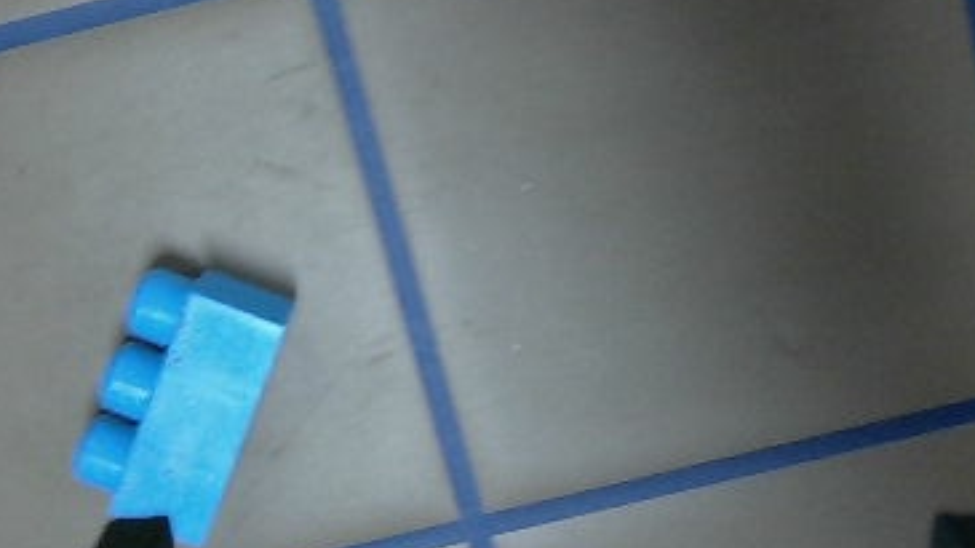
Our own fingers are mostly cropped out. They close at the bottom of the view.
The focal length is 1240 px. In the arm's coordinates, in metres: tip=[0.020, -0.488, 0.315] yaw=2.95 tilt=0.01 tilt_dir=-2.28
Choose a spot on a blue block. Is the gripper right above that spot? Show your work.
Blue block: at (180, 388)
Spot straight below the gripper: (497, 158)
Gap right in the picture ≈ -0.119 m
Gap up in the picture ≈ -0.078 m
Picture right, in the arm's axes = (cos(yaw), sin(yaw)) = (cos(2.95), sin(2.95)) = (-0.982, 0.190)
Picture up, in the arm's axes = (-sin(yaw), cos(yaw)) = (-0.190, -0.982)
Move = gap right × picture right + gap up × picture up = -0.119 × (-0.982, 0.190) + (-0.078) × (-0.190, -0.982) = (0.132, 0.054) m
Goal = tip + move = (0.020, -0.488) + (0.132, 0.054) = (0.152, -0.434) m
Length of the move = √(0.132² + 0.054²) = 0.143 m
Lined up (within 0.02 m)? 0.143 ≥ 0.02, so no
